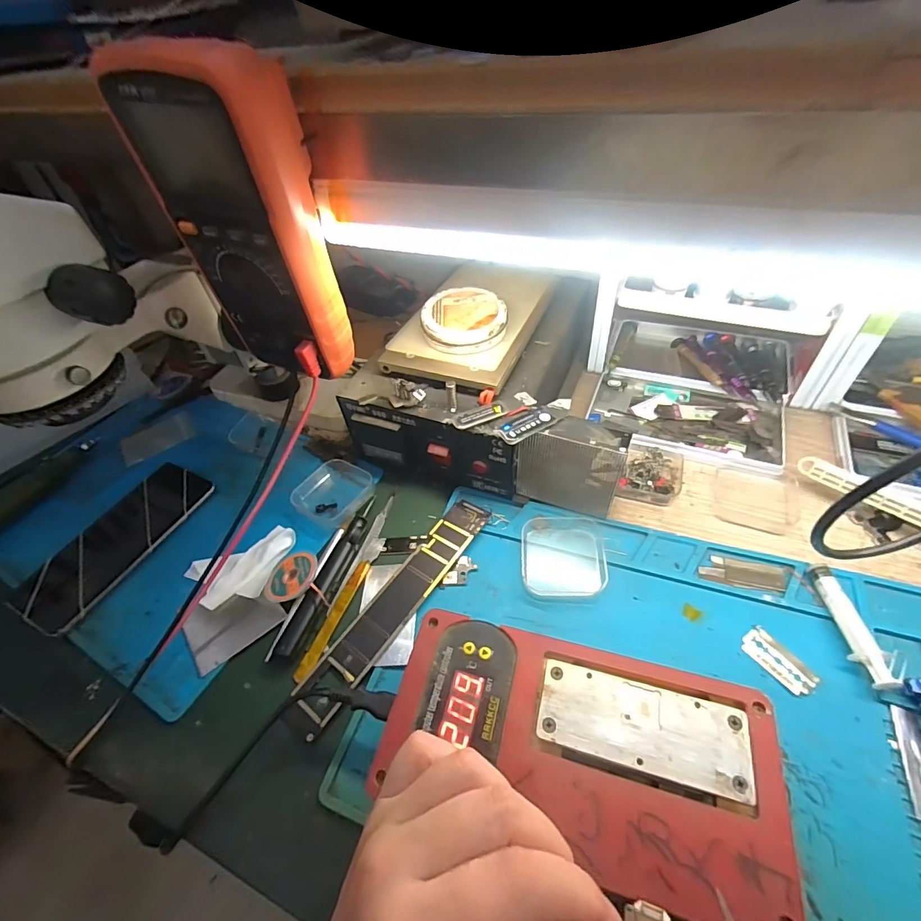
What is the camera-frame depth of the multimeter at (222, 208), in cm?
26.3
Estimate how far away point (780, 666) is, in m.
0.289
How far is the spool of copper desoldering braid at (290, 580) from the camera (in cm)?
35.6
